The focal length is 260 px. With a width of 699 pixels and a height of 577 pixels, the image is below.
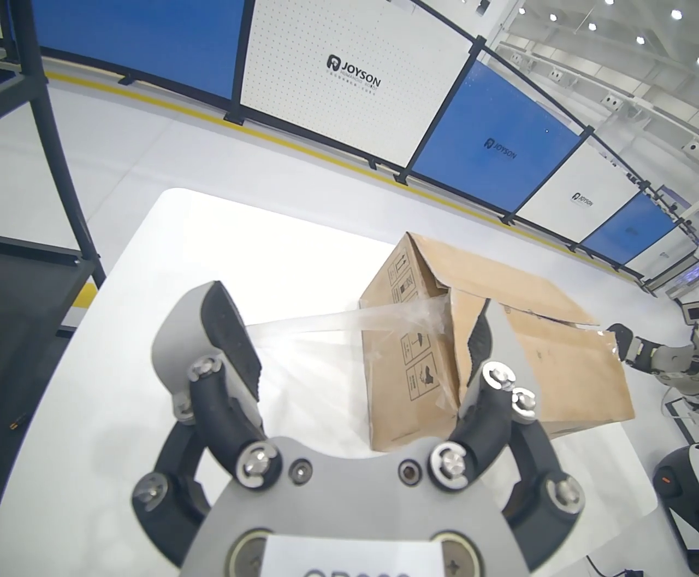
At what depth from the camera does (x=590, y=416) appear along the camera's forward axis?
273 millimetres

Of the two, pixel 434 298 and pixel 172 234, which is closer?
pixel 434 298

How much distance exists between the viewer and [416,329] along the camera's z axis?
0.859 feet

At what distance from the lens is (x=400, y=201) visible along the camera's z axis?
2260 millimetres

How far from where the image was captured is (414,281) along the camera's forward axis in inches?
12.10

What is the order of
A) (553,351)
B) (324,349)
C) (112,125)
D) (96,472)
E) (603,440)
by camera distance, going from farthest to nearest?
(112,125), (603,440), (324,349), (553,351), (96,472)

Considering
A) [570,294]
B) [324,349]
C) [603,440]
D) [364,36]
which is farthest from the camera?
[570,294]

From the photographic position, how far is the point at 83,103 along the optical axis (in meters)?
1.37

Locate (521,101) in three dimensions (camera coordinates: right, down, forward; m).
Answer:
(1.350, -1.539, 2.038)

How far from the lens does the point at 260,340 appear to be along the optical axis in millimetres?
345

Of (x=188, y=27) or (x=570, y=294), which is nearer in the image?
(x=188, y=27)

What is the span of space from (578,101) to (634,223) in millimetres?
2219

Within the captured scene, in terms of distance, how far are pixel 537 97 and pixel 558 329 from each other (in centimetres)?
272.3

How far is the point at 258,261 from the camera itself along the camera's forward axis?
426mm

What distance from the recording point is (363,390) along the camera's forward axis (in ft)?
1.18

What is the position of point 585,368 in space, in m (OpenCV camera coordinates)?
(0.281, 0.098, 0.306)

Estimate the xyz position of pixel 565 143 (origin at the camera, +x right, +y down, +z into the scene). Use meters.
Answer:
(1.972, -1.372, 2.335)

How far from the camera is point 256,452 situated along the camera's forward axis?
60 millimetres

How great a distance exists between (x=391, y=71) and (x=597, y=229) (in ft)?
10.91

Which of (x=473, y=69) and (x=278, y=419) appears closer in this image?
(x=278, y=419)

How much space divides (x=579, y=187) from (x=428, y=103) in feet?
6.71

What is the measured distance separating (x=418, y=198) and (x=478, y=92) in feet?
3.02

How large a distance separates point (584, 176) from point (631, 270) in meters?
2.70
